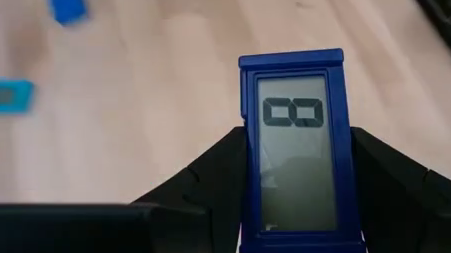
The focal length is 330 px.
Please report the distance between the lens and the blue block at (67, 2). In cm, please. 38.7 centimeters
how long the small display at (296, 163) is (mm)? 44 millimeters
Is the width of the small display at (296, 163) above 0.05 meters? No
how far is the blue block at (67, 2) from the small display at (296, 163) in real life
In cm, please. 40.3 centimeters
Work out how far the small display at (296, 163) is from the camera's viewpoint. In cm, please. 9.3 centimeters
